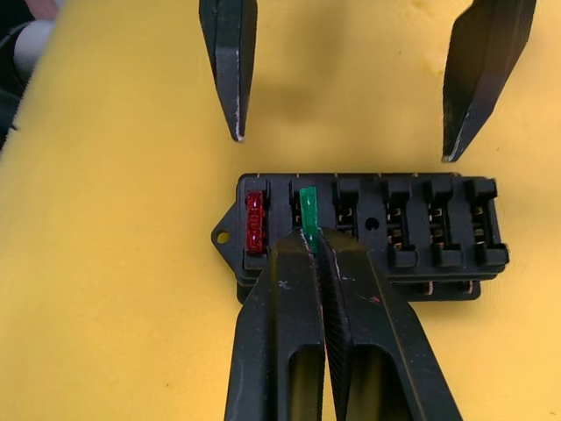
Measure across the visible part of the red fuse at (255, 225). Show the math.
Actual span ≈ 2.1 cm
Endpoints: (255, 191), (255, 253)
Apparent span = 253 - 191 = 62 px
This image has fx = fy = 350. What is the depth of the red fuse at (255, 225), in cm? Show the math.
Distance from the camera = focal length × actual span / apparent span = 350 × 2.1 / 62 = 11.9 cm
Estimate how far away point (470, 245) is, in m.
0.117
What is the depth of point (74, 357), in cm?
12.7
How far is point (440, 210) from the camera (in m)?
0.123
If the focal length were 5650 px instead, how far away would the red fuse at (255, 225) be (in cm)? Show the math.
Distance from the camera = focal length × actual span / apparent span = 5650 × 2.1 / 62 = 191.4 cm
